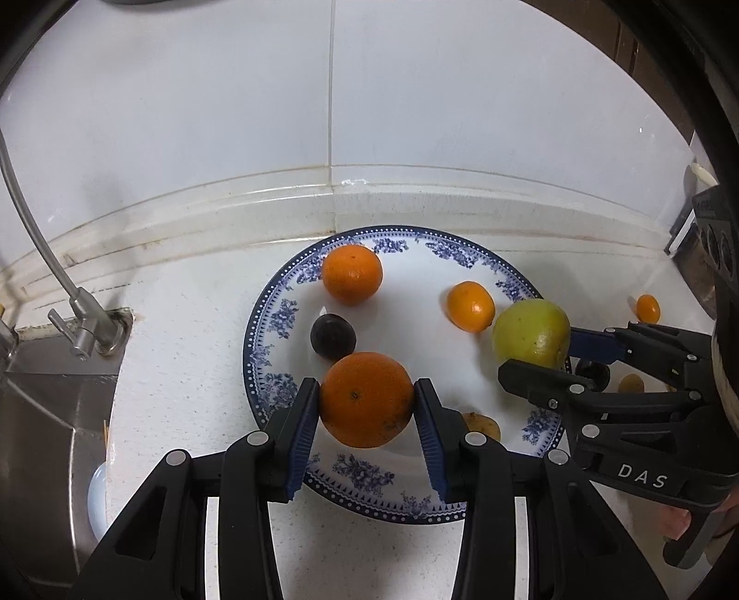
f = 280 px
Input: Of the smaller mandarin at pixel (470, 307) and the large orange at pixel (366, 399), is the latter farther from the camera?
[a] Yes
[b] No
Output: b
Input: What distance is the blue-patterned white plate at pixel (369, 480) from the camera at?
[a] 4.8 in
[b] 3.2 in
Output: a
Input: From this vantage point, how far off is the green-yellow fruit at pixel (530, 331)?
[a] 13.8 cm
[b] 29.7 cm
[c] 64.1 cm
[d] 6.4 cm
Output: a
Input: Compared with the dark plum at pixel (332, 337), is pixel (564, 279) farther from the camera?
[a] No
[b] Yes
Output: b
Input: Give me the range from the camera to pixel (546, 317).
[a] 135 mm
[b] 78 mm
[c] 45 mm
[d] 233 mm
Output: a
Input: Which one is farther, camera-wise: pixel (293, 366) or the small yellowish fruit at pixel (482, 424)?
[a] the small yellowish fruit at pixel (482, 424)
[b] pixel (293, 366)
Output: b
